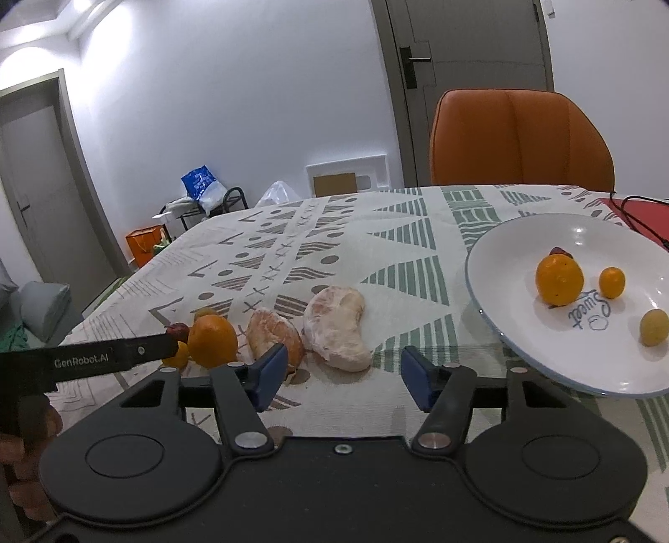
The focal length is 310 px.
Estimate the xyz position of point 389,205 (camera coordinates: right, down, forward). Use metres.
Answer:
(0.063, -0.099, 0.427)

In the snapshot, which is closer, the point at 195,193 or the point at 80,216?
the point at 195,193

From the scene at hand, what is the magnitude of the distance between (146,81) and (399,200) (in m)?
2.198

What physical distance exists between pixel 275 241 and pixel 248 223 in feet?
0.406

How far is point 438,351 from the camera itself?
0.638 feet

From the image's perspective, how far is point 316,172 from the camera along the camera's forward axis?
66.45 inches

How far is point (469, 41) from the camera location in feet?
3.714

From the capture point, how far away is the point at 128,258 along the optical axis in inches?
93.23

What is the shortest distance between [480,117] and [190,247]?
64.9cm

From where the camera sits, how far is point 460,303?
0.229 meters

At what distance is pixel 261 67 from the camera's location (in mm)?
1421

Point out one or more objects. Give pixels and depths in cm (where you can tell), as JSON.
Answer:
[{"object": "black cable", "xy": [650, 231]}, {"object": "orange chair", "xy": [518, 137], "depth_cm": 60.4}, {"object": "white plate", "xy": [514, 246], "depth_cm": 23.8}, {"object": "green grape-like fruit", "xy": [654, 328]}]

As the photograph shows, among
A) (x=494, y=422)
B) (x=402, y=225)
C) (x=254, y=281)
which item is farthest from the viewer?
(x=402, y=225)

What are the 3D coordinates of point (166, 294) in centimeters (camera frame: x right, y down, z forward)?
(-21.3, 2.2, 33.2)

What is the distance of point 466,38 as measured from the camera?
1126 mm

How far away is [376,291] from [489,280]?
0.095 meters

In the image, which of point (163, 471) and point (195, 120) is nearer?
point (163, 471)

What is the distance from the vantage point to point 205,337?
20.9cm
